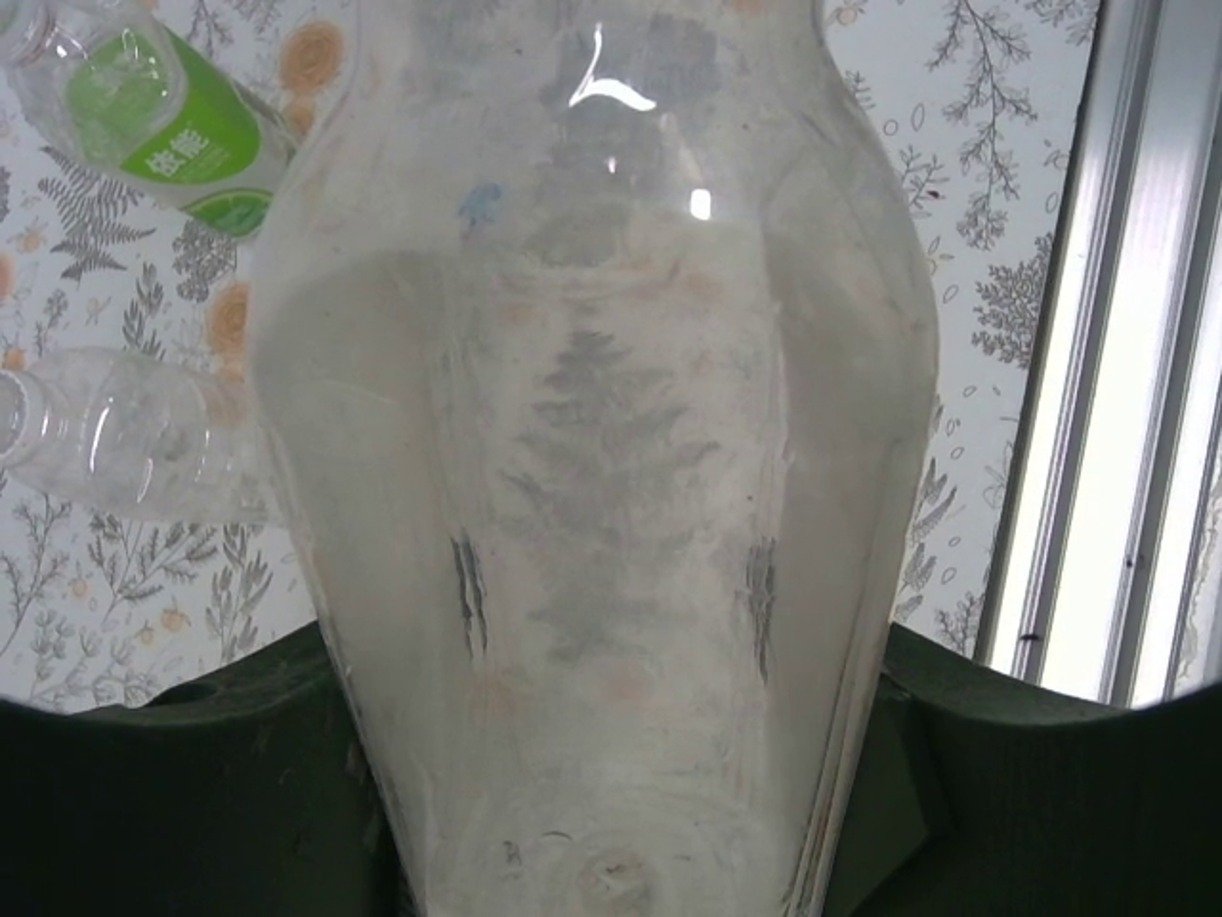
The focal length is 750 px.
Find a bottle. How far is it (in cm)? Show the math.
Location: (128, 434)
Edges: (137, 354), (137, 518)
Apparent size = 518 − 354 = 164 px
True size ≈ 6.2 cm
Depth = focal length × true size ÷ apparent size = 750 × 6.2 ÷ 164 = 28.4 cm
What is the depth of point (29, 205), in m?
0.450
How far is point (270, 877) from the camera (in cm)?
6.5
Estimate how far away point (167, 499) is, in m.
0.283
